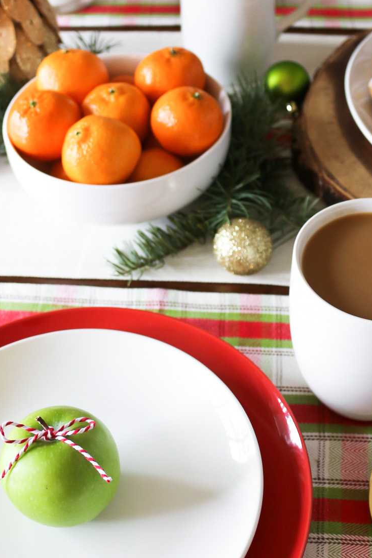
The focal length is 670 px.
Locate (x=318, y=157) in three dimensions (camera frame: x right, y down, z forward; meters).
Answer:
(0.16, -0.15, 0.82)

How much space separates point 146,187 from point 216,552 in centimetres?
40

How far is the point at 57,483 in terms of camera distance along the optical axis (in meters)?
0.46

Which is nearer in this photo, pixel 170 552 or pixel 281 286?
pixel 170 552

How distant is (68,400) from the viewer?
57 cm

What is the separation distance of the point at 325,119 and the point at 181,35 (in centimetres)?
31

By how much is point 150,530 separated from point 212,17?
26.5 inches

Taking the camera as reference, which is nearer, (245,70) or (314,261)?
(314,261)

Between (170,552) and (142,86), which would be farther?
(142,86)

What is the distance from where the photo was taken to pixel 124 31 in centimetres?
113

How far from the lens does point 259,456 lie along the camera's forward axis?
50 centimetres

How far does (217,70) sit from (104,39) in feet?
0.81

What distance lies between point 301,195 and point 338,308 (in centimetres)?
33

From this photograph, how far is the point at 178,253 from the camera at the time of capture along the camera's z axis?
0.80 metres

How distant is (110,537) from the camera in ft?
1.60

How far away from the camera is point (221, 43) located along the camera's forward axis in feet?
3.04

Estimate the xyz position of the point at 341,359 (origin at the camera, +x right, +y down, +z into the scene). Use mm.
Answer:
(127, 66, 543)

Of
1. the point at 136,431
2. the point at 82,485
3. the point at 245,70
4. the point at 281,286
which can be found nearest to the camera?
the point at 82,485

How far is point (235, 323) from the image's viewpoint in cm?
71

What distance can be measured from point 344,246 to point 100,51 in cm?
62

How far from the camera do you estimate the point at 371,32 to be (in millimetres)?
943

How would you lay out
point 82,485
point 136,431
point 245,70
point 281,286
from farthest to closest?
point 245,70 → point 281,286 → point 136,431 → point 82,485

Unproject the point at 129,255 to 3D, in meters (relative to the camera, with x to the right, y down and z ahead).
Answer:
(-0.07, -0.03, 0.78)
